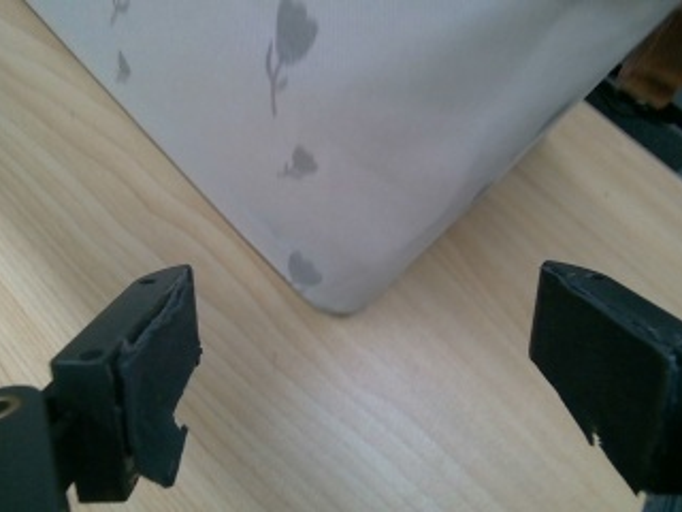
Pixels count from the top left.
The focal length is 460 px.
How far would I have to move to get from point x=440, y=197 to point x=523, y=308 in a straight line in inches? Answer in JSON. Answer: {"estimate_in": 5.9}
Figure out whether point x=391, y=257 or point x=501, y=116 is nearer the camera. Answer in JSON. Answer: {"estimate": "point x=501, y=116"}
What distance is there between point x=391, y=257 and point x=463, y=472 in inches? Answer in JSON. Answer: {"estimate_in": 4.3}
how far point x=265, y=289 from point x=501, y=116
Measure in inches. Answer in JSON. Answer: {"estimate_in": 5.4}
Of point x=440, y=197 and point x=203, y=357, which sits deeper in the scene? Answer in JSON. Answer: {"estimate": "point x=203, y=357"}
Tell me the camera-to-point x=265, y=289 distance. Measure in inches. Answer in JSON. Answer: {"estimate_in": 8.8}
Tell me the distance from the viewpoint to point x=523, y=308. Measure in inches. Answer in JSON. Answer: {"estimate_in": 10.6}
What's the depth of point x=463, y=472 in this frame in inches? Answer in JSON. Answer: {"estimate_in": 8.3}
